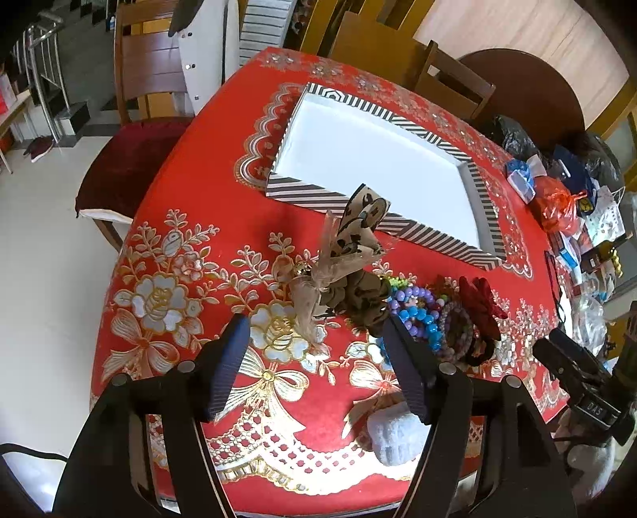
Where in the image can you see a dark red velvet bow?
[482, 295]

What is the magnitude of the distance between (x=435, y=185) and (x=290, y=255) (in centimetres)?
26.4

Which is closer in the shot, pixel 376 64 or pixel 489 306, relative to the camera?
pixel 489 306

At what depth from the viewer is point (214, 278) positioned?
19.0 centimetres

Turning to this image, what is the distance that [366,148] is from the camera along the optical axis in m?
0.318

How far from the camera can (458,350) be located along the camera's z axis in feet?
0.712

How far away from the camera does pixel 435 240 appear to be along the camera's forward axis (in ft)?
0.837

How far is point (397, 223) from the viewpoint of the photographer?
0.239 metres

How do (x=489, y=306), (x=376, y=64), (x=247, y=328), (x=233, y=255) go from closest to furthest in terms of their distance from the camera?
(x=247, y=328) → (x=233, y=255) → (x=489, y=306) → (x=376, y=64)

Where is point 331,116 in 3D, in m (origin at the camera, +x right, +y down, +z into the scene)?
(0.024, -0.222, 0.330)

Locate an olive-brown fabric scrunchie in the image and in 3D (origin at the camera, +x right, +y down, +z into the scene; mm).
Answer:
(366, 295), at (38, 25, 178)

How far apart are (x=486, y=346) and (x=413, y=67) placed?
104.3 centimetres

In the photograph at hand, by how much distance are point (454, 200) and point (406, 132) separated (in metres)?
0.140

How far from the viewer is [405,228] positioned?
0.801 feet

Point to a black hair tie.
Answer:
(483, 351)

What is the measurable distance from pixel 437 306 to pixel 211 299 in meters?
0.212

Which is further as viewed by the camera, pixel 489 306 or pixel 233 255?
pixel 489 306

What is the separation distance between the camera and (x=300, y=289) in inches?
7.12

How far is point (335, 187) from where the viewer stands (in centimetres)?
26.7

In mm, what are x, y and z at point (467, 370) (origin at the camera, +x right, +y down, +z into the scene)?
(176, 127, 224)
